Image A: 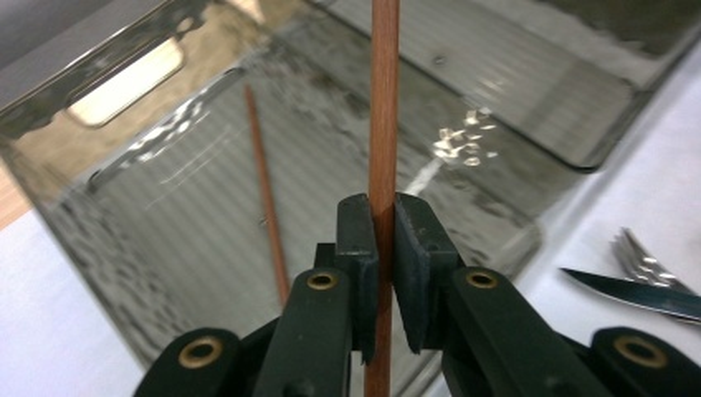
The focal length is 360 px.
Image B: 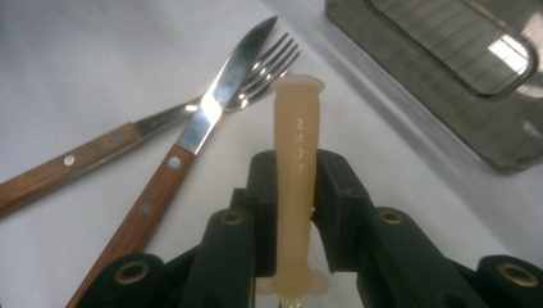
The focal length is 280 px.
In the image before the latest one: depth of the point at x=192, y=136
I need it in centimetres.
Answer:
27.5 centimetres
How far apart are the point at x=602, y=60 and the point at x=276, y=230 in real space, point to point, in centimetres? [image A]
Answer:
27.9 centimetres
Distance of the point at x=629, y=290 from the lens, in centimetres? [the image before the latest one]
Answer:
20.3 centimetres
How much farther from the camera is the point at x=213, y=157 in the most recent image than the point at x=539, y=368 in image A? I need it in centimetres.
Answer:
11.0 centimetres
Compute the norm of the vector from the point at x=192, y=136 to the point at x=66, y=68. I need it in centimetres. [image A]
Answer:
8.4 centimetres
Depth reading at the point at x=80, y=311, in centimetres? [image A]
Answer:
22.6 centimetres
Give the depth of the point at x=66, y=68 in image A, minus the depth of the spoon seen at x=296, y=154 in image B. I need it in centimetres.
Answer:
14.0 centimetres
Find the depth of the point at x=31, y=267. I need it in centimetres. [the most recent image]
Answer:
14.2 centimetres
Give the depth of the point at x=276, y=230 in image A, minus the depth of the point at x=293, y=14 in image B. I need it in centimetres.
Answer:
4.4 centimetres
